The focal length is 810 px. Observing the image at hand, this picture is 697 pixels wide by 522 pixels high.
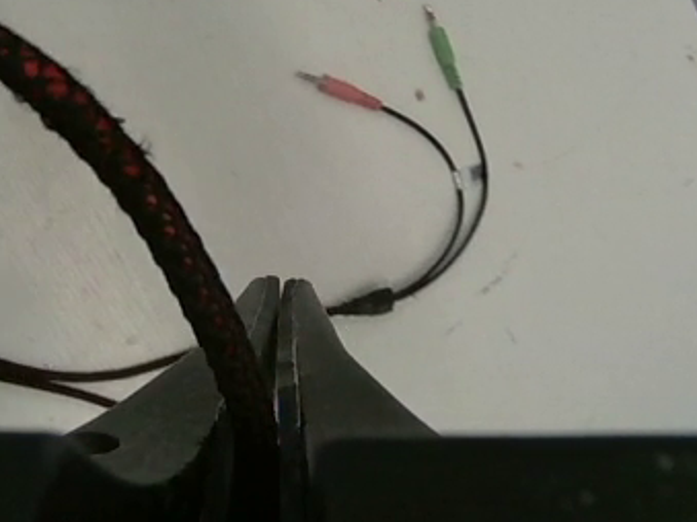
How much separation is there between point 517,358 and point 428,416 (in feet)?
0.21

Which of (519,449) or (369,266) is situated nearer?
(519,449)

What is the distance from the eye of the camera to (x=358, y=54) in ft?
1.37

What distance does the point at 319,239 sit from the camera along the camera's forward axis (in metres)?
0.41

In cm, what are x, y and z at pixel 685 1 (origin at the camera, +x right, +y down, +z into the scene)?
(21.6, -16.7, 51.5)

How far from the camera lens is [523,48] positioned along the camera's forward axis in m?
0.46

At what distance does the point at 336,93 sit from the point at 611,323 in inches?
8.58

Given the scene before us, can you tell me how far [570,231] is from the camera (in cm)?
47.5

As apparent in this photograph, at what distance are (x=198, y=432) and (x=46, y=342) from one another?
0.30 m

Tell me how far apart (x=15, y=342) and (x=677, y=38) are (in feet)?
1.41

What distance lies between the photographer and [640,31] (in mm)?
499

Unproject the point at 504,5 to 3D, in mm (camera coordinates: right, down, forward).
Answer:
(89, -147, 456)

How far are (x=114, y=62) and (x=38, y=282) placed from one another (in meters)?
0.11

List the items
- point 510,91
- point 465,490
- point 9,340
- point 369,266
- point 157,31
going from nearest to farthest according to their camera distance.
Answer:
point 465,490 < point 9,340 < point 157,31 < point 369,266 < point 510,91

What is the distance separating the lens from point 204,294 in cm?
8.0

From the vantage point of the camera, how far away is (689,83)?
1.693ft

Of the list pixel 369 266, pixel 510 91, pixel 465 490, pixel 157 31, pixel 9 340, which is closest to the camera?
pixel 465 490

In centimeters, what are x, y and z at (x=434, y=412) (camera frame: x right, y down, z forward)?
(4.5, 8.0, 43.6)

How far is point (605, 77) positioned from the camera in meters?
0.49

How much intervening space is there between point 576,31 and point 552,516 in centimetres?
48.5

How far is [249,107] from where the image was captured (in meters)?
0.39

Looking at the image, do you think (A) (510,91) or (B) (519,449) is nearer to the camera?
(B) (519,449)

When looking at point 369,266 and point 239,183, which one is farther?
point 369,266
